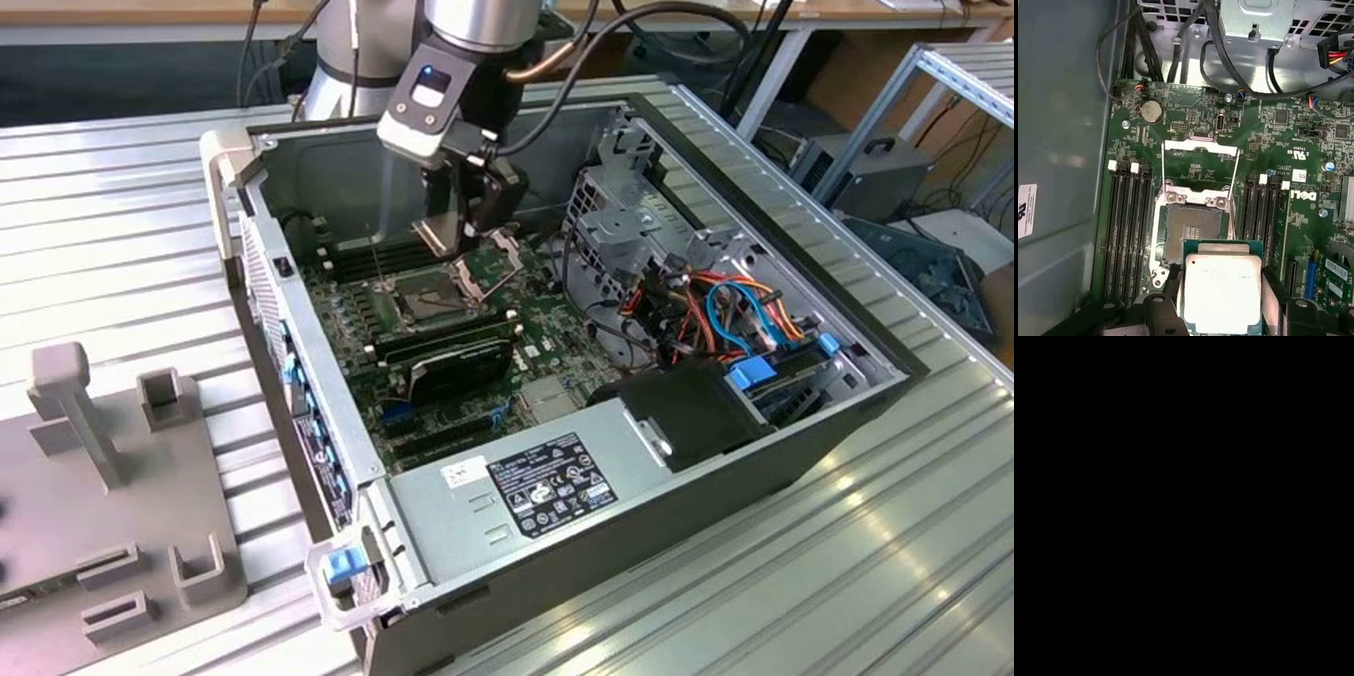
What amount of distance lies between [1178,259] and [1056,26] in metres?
0.206

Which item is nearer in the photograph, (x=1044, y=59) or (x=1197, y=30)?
(x=1044, y=59)

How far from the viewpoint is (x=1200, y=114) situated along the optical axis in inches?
10.45

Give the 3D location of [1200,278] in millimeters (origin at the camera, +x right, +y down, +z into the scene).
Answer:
(8, 59, 148)

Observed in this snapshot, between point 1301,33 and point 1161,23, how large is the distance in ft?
0.452

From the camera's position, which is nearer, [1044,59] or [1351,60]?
[1044,59]

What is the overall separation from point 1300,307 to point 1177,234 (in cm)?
16.8

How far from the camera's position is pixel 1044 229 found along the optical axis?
0.180 metres

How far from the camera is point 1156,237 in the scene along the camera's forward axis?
263 mm

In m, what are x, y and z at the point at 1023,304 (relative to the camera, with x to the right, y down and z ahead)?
(-0.096, 0.081, 0.166)

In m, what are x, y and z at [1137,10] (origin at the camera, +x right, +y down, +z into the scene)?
(-0.044, -0.144, 0.256)

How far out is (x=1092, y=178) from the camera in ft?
0.822

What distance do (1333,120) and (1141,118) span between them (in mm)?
183

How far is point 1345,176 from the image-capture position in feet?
0.826

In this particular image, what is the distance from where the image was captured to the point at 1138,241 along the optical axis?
26.3cm

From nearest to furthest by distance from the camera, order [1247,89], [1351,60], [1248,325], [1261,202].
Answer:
[1248,325] < [1351,60] < [1247,89] < [1261,202]

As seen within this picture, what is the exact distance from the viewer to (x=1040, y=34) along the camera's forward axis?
147 millimetres

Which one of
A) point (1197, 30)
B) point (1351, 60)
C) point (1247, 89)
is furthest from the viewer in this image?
point (1197, 30)

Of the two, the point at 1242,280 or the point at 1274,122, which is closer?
the point at 1242,280

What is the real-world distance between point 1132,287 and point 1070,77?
0.627 feet

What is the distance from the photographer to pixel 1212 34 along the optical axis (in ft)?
0.642

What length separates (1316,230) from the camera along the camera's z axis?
256mm

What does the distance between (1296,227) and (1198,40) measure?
0.209 metres
